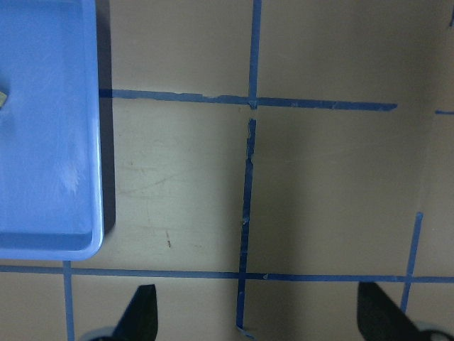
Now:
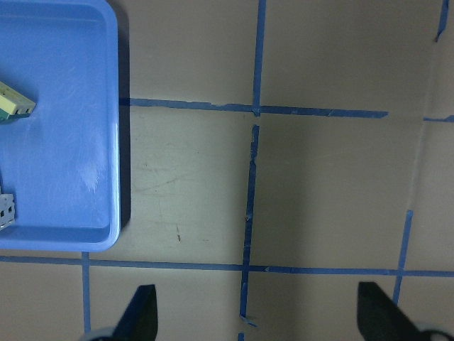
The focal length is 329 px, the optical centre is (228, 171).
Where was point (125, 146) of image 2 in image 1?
[107, 143]
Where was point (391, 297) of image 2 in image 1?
[398, 305]
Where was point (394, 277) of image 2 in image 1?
[402, 284]
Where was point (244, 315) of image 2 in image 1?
[241, 327]
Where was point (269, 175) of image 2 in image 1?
[268, 174]
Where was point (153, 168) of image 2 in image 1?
[139, 167]
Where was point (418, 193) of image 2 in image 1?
[429, 193]
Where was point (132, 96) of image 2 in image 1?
[114, 87]
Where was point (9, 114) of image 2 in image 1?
out of view
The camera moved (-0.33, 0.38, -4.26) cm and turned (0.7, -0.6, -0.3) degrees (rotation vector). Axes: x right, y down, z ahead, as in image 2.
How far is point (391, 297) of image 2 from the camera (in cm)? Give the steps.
In image 1: (398, 305)
Lens distortion: small
Corrected for the turn = (398, 305) rotated by (-0.7, 0.6, 0.3) degrees = (403, 311)
Shift in y = 311 - 297 = 14 px
Pixels from centre = 311 - 171 = 140 px
Depth = (focal length × move down - pixels from centre × move ahead) / shift = (329 × 0.38 - 140 × (-4.26)) / 14 = (125.02 - (-596.4)) / 14 = 721.42 / 14 = 51.5 cm
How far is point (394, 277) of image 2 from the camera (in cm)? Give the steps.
In image 1: (402, 284)
Lens distortion: small
Corrected for the turn = (402, 284) rotated by (-0.7, 0.6, 0.3) degrees = (407, 290)
Shift in x = 407 - 394 = 13 px
Pixels from centre = 407 - 228 = 179 px
Depth = (focal length × move right - pixels from centre × move ahead) / shift = (329 × (-0.33) - 179 × (-4.26)) / 13 = (-108.57 - (-762.54)) / 13 = 653.97 / 13 = 50.3 cm
